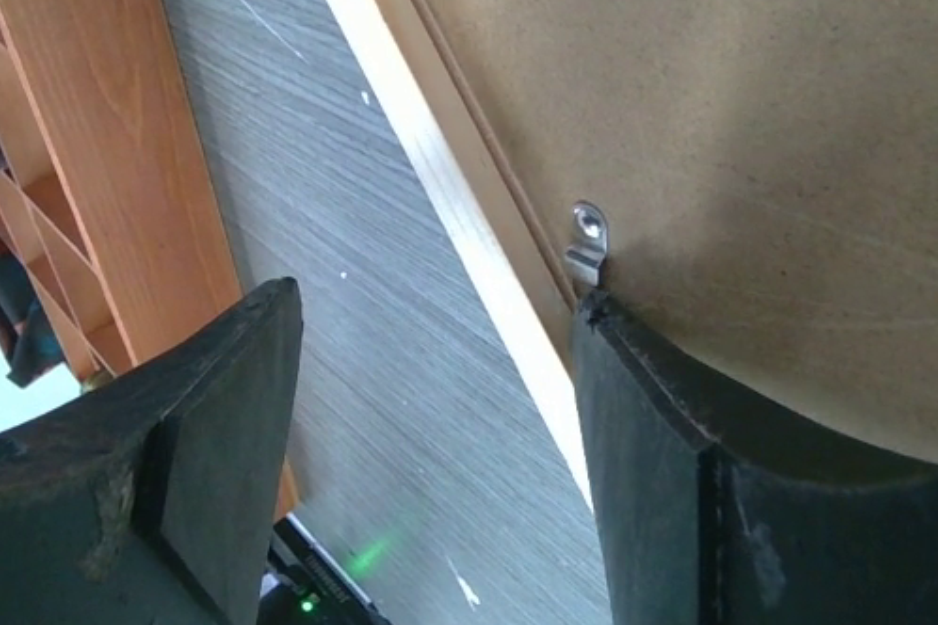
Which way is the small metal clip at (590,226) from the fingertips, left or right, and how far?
Right: 27 mm
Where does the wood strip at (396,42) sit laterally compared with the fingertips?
Left: 6 mm
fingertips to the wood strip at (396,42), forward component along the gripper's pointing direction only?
35 mm
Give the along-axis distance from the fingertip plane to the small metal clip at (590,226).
5 mm
